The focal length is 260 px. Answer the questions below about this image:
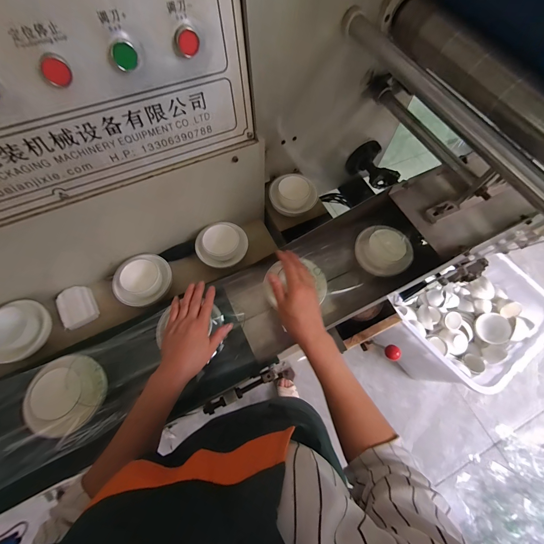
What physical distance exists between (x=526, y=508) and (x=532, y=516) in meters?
0.03

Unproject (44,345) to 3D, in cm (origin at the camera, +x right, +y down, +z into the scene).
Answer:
(-43.2, 14.0, 50.2)

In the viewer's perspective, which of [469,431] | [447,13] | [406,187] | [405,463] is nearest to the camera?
[405,463]

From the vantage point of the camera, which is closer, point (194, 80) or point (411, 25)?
point (194, 80)

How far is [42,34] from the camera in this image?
271 millimetres

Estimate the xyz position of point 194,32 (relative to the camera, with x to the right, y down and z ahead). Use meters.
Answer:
(-0.094, -0.290, 0.320)

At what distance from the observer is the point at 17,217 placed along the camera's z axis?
39.2 cm

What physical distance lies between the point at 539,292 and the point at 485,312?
201 millimetres

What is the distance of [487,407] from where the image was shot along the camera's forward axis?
1.23 m

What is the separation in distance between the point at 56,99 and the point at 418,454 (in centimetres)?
159.2

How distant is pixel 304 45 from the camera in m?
0.46

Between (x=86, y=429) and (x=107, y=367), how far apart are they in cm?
9.3

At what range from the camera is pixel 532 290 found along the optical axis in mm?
1033

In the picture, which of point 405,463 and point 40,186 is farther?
point 40,186

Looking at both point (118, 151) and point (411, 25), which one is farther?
point (411, 25)

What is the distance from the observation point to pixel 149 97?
352mm

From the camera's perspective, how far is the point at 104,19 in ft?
0.93

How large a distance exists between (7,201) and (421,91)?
0.61 m

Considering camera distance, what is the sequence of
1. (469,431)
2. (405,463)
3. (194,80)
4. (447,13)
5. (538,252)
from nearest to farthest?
(405,463), (194,80), (447,13), (469,431), (538,252)

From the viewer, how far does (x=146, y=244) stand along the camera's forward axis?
0.60 m

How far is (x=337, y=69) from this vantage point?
516 millimetres

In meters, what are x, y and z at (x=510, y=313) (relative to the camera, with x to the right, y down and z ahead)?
(0.956, 0.168, 1.061)

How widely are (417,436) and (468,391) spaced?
0.33m
